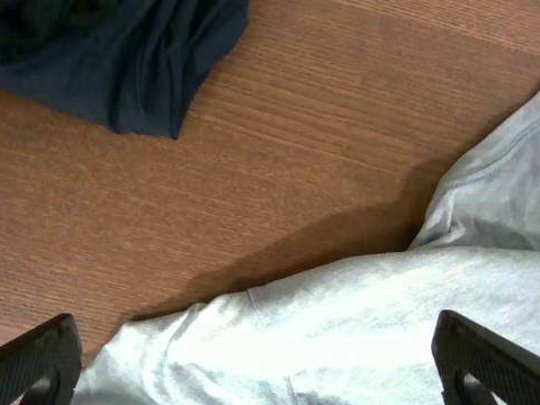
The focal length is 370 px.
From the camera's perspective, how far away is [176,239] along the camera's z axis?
0.718 ft

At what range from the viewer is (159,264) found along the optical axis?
0.216m

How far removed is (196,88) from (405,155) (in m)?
0.139

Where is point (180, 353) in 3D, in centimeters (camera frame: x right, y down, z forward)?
(-5.2, 8.7, 20.8)

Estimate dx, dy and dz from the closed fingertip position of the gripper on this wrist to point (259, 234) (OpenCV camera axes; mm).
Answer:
(-3, -14, 129)

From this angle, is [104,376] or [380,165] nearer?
[104,376]

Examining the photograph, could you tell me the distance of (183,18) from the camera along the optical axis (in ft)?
0.658

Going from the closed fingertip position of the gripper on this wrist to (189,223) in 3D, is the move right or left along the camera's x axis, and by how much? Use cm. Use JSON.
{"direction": "left", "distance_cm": 4.5}

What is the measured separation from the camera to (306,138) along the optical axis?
9.19 inches

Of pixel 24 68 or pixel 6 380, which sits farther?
pixel 24 68

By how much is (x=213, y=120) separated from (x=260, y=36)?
6.5cm

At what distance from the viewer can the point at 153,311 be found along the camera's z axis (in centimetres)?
21.3

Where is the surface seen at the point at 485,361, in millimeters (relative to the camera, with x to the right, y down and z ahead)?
(44, 33, 76)

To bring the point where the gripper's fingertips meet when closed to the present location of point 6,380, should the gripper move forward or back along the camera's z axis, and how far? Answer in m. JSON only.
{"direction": "back", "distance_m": 0.028}

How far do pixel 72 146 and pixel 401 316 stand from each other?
0.225 metres

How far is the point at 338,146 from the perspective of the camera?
0.235 meters

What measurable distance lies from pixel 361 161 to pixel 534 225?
12.2 cm

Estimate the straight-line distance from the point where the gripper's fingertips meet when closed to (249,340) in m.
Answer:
0.125

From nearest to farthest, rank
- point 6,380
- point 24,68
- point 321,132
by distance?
point 6,380
point 24,68
point 321,132

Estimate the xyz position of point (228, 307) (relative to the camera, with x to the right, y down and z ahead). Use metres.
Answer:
(-0.024, 0.061, 0.210)

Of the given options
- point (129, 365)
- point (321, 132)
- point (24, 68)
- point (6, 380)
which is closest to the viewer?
point (6, 380)

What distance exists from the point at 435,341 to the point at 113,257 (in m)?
0.180

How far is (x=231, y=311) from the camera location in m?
0.210

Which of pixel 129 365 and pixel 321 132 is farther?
pixel 321 132

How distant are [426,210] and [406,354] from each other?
0.089 meters

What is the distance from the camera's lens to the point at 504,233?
9.41 inches

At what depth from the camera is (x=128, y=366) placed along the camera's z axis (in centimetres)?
20.7
